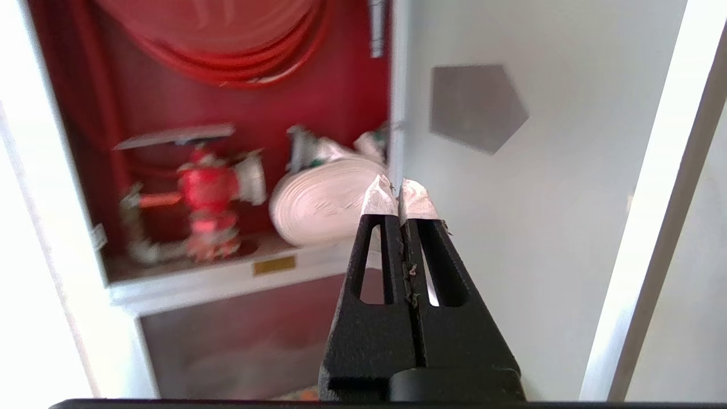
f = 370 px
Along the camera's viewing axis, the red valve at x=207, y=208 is 74 cm out.
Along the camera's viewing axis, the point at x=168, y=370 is 77 cm out.
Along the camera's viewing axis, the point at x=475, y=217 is 59 cm out.
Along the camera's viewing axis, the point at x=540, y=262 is 47 cm out.
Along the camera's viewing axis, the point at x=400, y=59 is 72 cm out.
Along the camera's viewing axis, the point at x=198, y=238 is 77 cm out.
